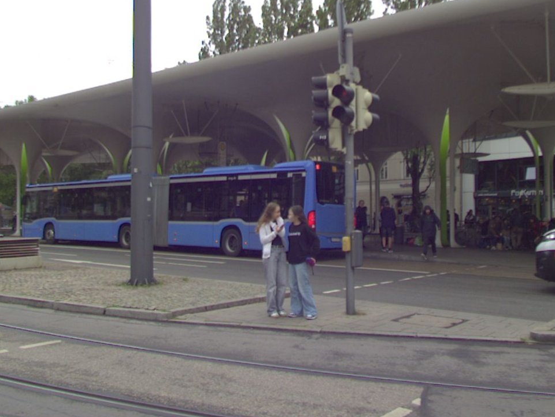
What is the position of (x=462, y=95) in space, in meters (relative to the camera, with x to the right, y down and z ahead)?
(7.57, -4.49, 23.79)

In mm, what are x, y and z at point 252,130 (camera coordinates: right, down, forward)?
(-1470, -4484, 33995)

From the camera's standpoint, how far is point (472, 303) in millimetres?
9647

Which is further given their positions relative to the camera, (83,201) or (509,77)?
(83,201)

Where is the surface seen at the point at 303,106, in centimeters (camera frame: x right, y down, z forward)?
(106, -411, 2405)

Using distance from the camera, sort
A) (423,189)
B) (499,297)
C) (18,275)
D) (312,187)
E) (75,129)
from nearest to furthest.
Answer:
1. (499,297)
2. (18,275)
3. (312,187)
4. (75,129)
5. (423,189)

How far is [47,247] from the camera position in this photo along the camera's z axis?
29222mm

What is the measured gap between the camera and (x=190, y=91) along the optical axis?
72.5 ft

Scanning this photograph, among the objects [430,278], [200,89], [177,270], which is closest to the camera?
[430,278]

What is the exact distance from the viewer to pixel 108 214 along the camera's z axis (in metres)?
27.0

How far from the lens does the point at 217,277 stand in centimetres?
1376

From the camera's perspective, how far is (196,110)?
27.9 m

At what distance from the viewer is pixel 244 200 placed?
21.1 metres

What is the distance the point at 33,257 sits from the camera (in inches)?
531

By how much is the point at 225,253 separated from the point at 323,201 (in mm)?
4051

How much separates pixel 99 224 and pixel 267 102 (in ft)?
28.6

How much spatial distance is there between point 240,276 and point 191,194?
8933 millimetres

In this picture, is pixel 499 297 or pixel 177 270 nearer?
pixel 499 297

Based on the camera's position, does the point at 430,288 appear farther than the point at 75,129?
No

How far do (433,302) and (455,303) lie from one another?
1.22 feet

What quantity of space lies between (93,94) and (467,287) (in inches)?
696

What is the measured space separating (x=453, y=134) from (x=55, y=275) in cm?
1870

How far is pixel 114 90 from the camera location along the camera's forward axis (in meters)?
22.9
